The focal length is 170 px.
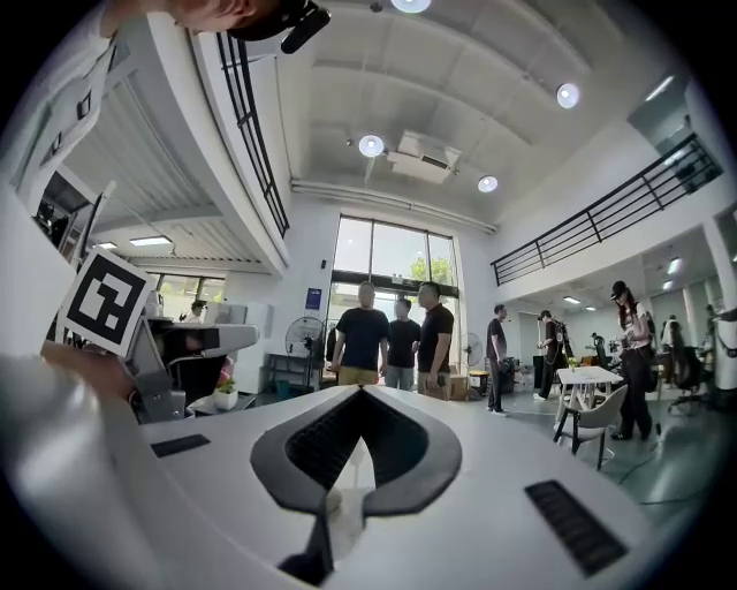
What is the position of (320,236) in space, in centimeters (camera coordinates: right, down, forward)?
(-102.6, -149.5, 391.6)

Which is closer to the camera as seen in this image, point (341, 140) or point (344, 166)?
point (341, 140)

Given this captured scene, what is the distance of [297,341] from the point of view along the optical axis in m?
3.128

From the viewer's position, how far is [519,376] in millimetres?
3184

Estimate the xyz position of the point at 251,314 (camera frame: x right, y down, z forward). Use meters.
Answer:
(-2.085, 0.254, 2.911)

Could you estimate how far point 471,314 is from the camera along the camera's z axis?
4.177 m

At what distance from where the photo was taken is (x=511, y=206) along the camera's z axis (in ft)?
12.913

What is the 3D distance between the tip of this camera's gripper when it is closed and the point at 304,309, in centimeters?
359.1

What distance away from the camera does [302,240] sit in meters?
3.798

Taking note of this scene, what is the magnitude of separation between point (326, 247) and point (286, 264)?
99.5 centimetres

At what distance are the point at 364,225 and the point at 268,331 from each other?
11.380 ft

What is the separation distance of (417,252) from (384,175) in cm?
243.3

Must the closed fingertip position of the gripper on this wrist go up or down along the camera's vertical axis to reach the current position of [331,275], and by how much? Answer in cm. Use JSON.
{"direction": "up", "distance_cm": 58.3}

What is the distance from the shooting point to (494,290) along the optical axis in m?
4.494

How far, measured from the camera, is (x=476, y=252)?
4.703 m

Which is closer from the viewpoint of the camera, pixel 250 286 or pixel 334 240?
pixel 250 286

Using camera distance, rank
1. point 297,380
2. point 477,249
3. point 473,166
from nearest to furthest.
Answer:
point 297,380
point 473,166
point 477,249

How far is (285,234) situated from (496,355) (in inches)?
189.82

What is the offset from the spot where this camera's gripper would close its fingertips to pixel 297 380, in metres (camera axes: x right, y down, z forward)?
(-1.237, 1.453, 2.883)

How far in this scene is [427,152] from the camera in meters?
2.804

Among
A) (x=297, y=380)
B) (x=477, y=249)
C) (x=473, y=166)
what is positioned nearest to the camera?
(x=297, y=380)

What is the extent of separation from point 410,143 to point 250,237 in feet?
12.055

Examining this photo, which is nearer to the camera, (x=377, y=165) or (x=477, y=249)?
(x=377, y=165)

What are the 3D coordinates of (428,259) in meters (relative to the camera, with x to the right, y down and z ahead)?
(1.776, -1.110, 4.570)

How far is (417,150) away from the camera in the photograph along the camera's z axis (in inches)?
119.87

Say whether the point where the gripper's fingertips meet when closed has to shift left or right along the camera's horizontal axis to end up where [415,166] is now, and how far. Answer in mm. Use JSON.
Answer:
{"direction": "right", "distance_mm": 1188}

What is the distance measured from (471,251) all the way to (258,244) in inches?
212.12
